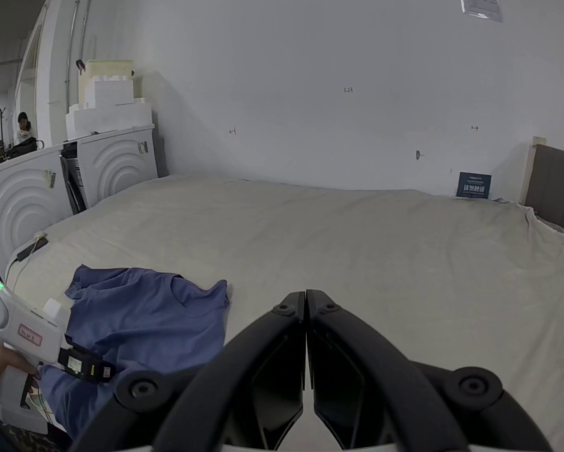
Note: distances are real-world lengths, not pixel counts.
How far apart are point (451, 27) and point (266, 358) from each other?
126.2 centimetres

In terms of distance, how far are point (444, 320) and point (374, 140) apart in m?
0.854

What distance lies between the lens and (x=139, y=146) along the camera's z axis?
126.6 cm

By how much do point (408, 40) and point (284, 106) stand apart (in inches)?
26.97

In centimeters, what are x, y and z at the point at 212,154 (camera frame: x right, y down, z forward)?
(-43.9, -43.0, 135.5)

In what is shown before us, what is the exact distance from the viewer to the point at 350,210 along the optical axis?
2.617 feet

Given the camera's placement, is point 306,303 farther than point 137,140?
No

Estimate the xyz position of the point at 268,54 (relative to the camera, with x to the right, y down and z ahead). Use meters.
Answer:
(-0.096, -0.858, 0.965)

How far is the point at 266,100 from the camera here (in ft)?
3.543

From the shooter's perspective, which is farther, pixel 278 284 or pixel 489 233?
pixel 489 233

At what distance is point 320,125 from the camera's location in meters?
1.030

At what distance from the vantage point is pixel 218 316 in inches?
16.32

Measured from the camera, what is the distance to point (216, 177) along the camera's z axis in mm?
1295

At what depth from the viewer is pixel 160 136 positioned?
4.894 feet

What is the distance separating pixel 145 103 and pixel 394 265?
66.15 inches

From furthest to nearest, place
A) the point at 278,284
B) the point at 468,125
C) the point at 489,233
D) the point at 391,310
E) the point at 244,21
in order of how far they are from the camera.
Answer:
the point at 244,21
the point at 468,125
the point at 489,233
the point at 278,284
the point at 391,310

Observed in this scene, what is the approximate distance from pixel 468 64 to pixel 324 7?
734 millimetres

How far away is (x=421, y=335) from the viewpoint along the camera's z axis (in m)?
0.327

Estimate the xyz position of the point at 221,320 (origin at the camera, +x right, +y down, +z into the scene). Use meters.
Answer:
(-0.114, 0.175, 0.405)

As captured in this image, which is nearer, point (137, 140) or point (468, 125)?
point (468, 125)

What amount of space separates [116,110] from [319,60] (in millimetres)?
1211

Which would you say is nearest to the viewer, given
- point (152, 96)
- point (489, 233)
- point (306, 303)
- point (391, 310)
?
point (306, 303)

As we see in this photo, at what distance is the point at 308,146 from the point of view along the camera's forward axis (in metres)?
1.096
